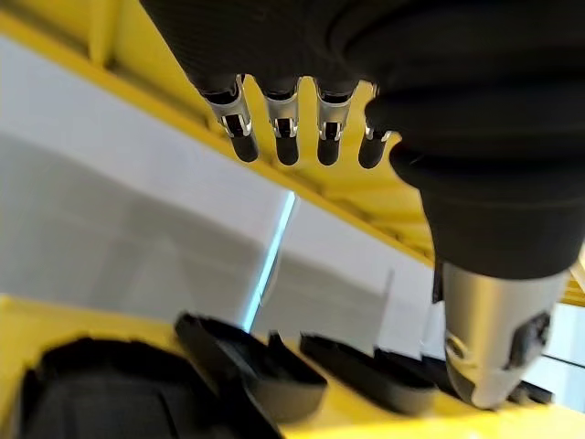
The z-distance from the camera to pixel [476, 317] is 10.7 centimetres.
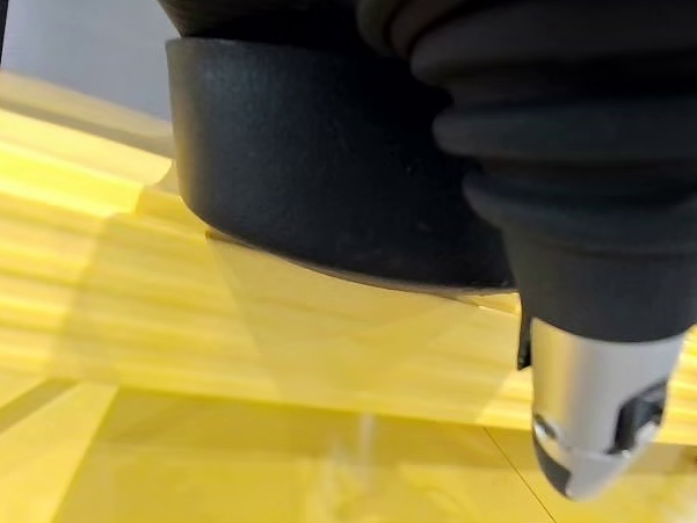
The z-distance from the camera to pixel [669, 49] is 4.2 centimetres.
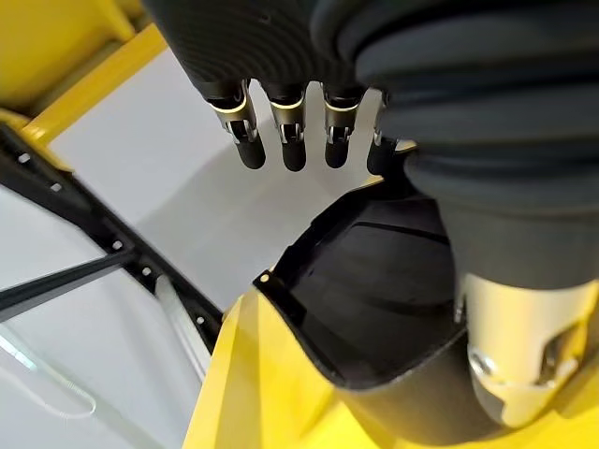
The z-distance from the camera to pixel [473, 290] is 7.2 centimetres.
